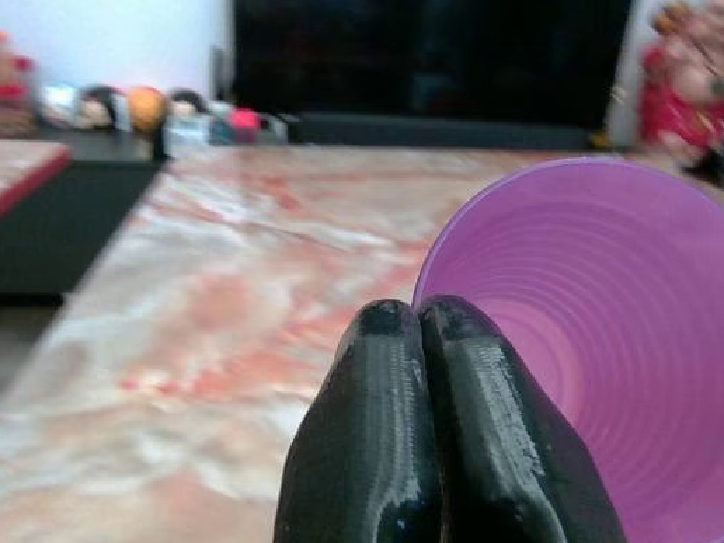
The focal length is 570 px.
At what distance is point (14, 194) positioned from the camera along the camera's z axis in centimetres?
63.5

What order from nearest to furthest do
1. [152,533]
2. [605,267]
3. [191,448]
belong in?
1. [605,267]
2. [152,533]
3. [191,448]

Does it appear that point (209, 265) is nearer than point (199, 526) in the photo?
No

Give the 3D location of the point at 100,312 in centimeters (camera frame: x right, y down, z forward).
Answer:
(-17.7, 2.8, 38.5)

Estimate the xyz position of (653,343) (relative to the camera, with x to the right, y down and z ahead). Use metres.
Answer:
(0.073, 0.018, 0.141)

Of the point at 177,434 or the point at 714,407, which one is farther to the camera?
the point at 177,434

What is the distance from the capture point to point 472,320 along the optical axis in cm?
8.4

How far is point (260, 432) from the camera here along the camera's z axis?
284mm

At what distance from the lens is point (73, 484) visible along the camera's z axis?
0.249 metres

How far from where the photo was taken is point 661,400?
0.137 meters

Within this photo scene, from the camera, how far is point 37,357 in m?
0.336

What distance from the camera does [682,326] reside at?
5.28 inches

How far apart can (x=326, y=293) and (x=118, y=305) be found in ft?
0.473

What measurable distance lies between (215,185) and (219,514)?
47.5cm

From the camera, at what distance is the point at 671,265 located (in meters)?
0.133

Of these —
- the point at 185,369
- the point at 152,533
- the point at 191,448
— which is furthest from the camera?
the point at 185,369

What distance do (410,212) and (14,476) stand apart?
427 mm

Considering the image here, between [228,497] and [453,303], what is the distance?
0.633ft

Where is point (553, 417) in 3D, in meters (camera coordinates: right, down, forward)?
(0.022, 0.017, 0.066)

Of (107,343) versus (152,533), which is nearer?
(152,533)

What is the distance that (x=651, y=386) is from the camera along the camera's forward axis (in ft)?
0.459

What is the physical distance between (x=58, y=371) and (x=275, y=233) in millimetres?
240

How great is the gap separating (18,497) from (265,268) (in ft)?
0.811
